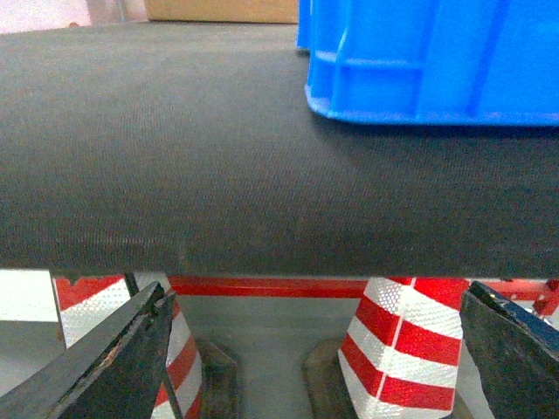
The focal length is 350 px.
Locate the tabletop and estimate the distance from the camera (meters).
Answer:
[219,157], 0.171 meters

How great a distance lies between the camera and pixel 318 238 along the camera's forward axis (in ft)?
0.53

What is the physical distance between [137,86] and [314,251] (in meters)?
0.19

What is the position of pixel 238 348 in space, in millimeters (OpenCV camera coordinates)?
(-147, 393, 1065)

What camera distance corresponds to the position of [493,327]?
0.288ft

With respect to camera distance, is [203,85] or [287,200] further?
[203,85]

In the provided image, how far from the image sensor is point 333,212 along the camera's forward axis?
0.16 metres

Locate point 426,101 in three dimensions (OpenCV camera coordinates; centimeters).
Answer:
(6.1, -5.1, 15.5)

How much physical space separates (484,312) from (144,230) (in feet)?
0.46

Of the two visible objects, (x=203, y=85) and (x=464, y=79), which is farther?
(x=203, y=85)

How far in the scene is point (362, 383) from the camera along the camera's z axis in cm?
72.9

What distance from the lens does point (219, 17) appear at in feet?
3.15

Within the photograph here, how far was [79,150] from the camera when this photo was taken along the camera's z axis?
0.18m

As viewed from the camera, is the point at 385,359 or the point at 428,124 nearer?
the point at 428,124

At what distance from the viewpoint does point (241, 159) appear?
0.17 m

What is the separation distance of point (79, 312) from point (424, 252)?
0.54 meters

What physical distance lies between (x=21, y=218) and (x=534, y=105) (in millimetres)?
239

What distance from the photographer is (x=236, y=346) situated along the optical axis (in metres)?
1.07
